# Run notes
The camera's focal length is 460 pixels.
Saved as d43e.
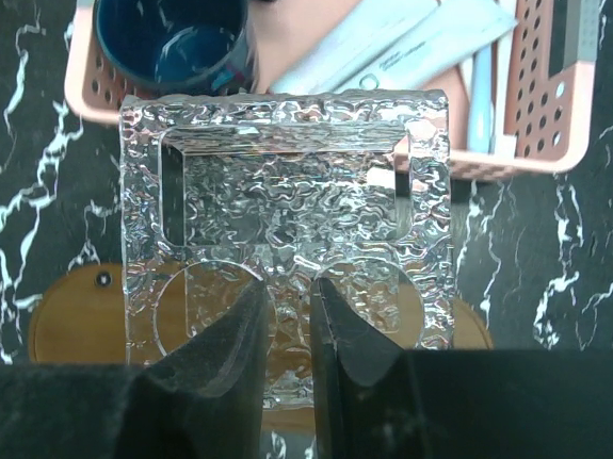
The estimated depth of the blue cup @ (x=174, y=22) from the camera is 32 cm.
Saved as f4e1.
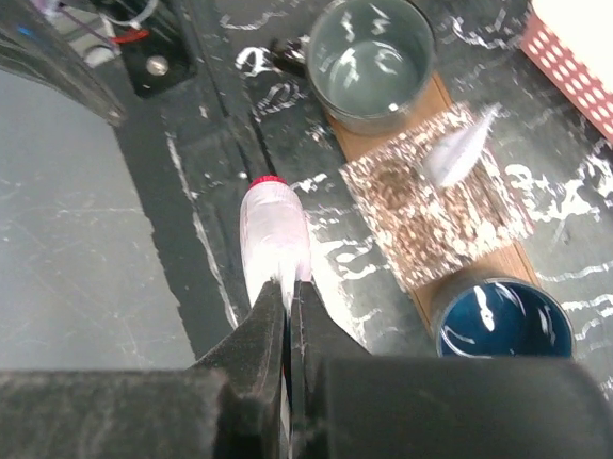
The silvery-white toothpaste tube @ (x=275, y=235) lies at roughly 17 cm from the camera.
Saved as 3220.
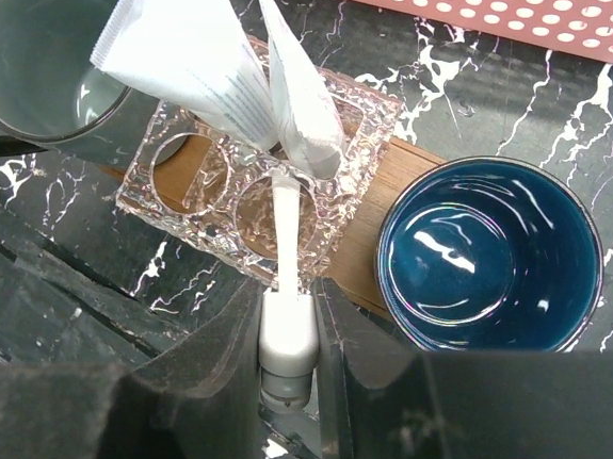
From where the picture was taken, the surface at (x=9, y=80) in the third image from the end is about 34 cm away.
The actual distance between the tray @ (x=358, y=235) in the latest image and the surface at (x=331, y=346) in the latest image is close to 19 cm.
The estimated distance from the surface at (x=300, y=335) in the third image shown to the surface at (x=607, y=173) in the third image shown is 27 cm.
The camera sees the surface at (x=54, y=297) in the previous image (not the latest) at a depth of 50 cm.
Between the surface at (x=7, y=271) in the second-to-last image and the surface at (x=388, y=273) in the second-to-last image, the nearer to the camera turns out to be the surface at (x=388, y=273) in the second-to-last image.
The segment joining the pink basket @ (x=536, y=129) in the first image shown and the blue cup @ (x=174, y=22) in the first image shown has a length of 25 cm.
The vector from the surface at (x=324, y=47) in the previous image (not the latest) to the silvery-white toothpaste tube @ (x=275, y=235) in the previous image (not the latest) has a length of 23 cm.
